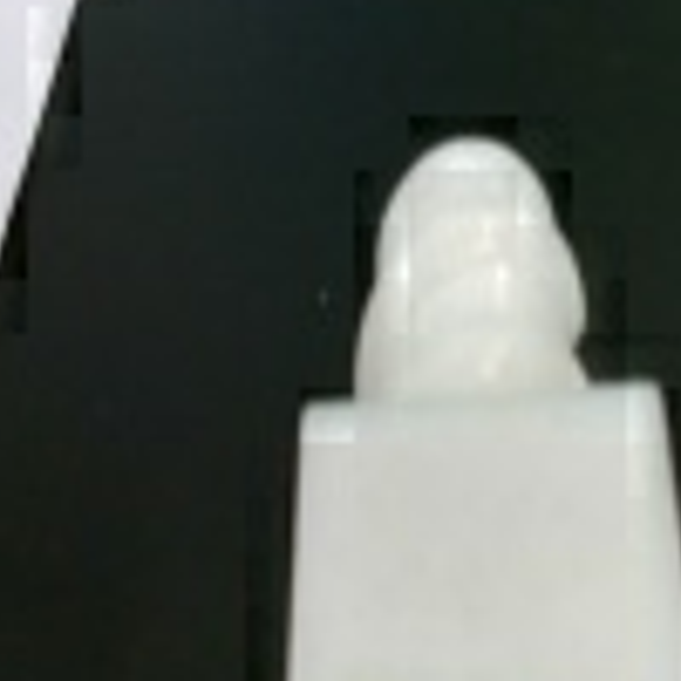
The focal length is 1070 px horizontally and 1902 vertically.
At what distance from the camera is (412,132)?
0.154 metres

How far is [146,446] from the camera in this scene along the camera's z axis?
13.3cm

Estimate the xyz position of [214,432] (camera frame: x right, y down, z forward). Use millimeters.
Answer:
(-15, 6, 133)

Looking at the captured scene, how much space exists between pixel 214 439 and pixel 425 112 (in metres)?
0.044

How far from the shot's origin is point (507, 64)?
0.521 ft

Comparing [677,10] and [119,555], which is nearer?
[119,555]

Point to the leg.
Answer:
(480, 595)

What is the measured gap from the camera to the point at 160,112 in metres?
0.159

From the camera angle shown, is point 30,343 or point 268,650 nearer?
point 268,650

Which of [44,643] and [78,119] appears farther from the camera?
[78,119]

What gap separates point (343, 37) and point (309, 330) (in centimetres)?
3.6

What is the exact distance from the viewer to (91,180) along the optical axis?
154mm

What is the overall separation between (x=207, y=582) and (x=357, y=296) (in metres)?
0.031

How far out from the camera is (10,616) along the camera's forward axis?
4.87 inches

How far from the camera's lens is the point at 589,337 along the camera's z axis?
13.5 centimetres

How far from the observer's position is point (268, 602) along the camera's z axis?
12.2 centimetres

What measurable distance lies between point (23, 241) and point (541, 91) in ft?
0.242

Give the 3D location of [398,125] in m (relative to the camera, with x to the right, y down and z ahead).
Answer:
(0.008, -0.017, 0.155)
